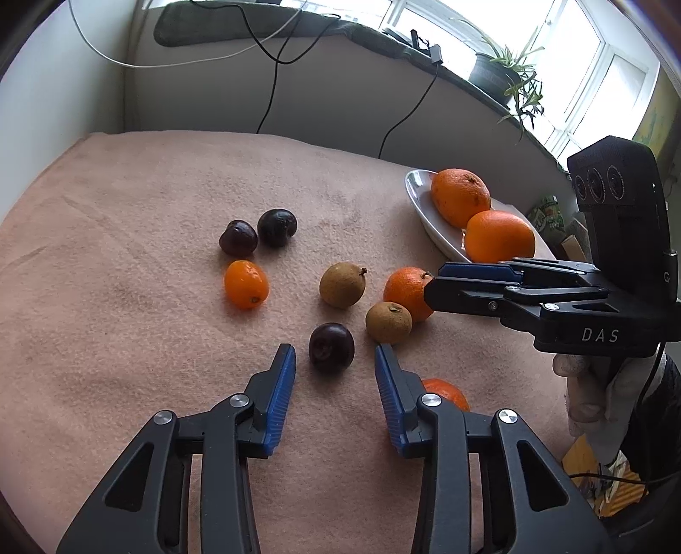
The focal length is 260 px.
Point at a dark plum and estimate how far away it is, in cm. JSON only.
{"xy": [331, 347], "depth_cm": 12.1}
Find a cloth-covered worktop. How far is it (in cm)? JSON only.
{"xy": [128, 192], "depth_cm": 15.7}
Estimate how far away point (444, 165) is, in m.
0.533
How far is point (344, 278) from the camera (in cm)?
14.7
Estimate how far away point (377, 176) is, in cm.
29.8
